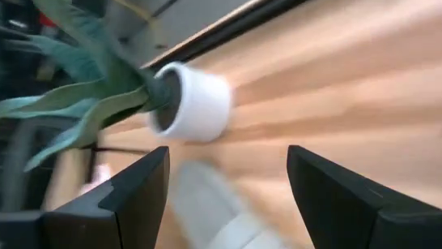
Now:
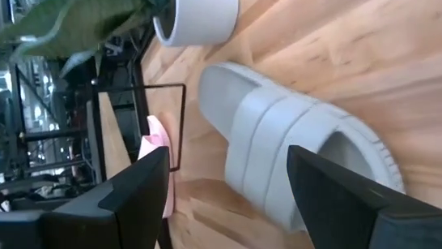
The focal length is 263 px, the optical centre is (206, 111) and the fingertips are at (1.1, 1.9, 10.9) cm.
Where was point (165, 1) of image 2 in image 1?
[168, 99]
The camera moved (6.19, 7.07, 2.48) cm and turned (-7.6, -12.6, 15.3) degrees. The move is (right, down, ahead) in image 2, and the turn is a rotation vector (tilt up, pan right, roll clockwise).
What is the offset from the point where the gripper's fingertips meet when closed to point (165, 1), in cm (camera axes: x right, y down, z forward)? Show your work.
Match in image 1: (168, 99)
Lens distortion: small
Without the rotation = (168, 99) rotated by (7.6, 12.6, -15.3) degrees = (219, 67)
Parallax in y = 67 - 1 = 66 px
Pixels from centre = 67 - 111 = -44 px
Depth = (focal length * move down - pixels from centre * move ahead) / parallax = (263 * 7.07 - (-44) * 2.48) / 66 = (1859.41 - (-109.12)) / 66 = 1968.53 / 66 = 29.8 cm
Right of the camera = (x - centre x) * depth / focal length = (165 - 206) * 29.8 / 263 = -4.6 cm
Down from the camera = (y - centre y) * depth / focal length = (1 - 111) * 29.8 / 263 = -12.5 cm
From the fingertips = (right, down, depth) - fingertips = (-4.6, -12.5, 29.8) - (1.1, 1.9, 10.9) = (-5.7, -14.4, 18.9) cm
Between the fingers? no
